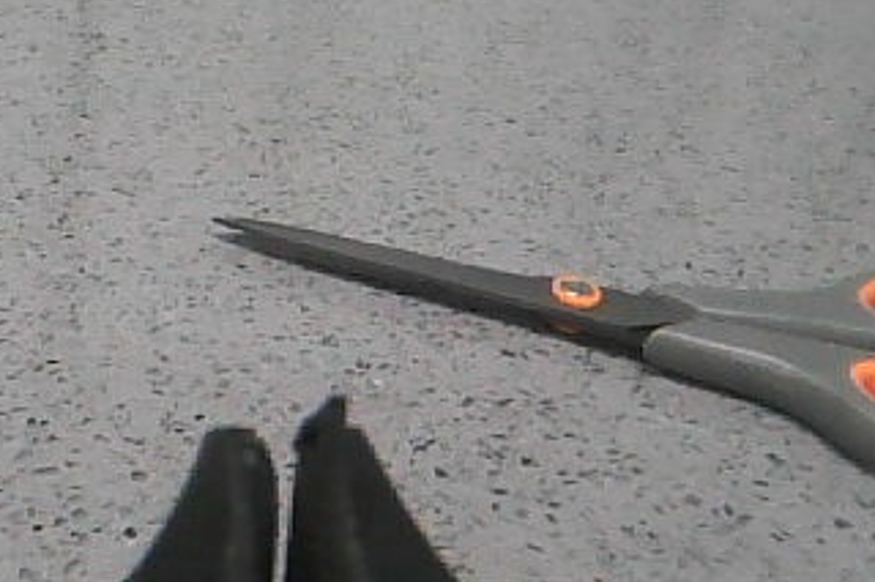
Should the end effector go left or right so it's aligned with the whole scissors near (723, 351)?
right
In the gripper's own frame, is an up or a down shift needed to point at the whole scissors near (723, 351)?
down
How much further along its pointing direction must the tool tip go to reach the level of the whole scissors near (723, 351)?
5.6 in
